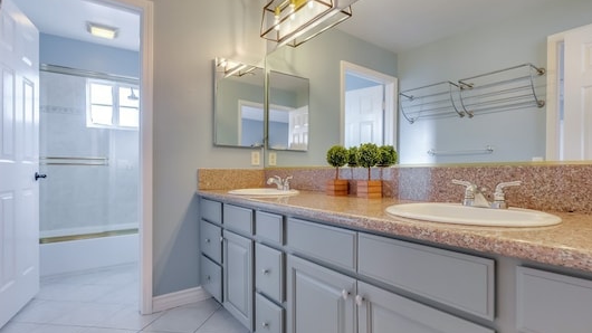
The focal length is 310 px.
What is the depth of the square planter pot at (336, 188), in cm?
175.4
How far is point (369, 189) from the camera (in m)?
1.57
